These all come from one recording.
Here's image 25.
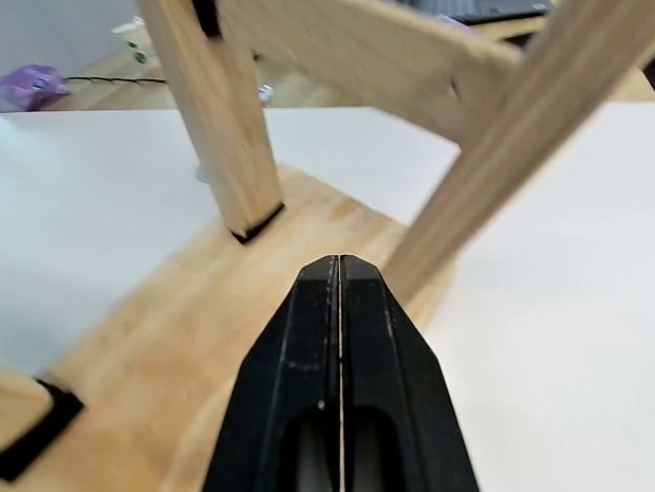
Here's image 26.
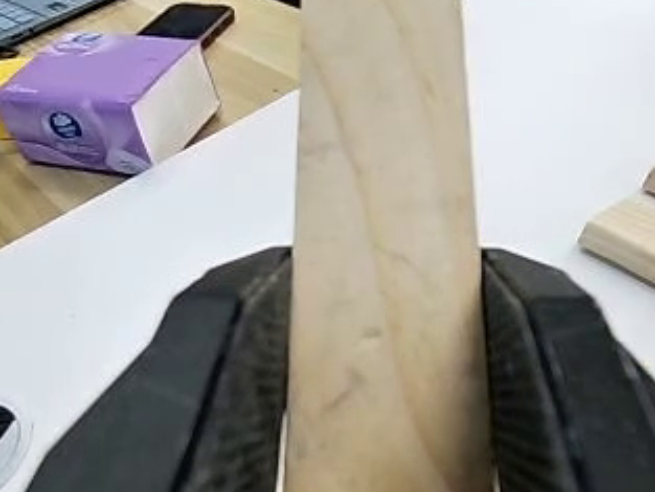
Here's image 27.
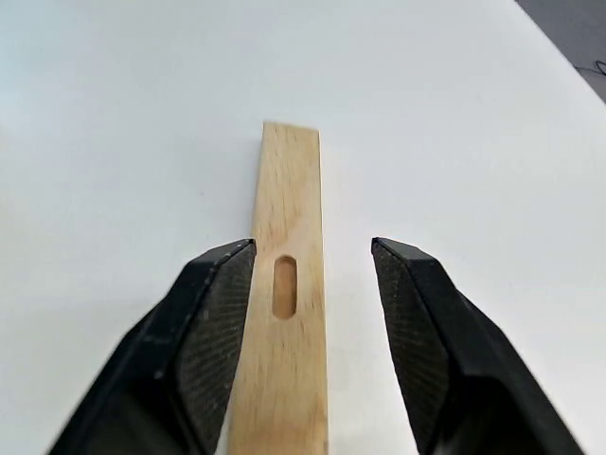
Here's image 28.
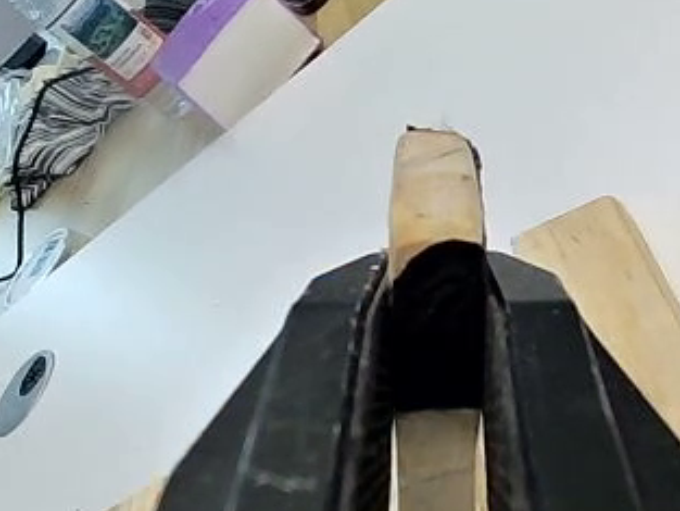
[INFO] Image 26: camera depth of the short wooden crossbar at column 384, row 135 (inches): 4
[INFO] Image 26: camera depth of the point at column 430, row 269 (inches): 4
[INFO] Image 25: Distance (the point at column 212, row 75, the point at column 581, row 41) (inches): 7
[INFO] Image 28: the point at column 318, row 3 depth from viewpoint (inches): 22
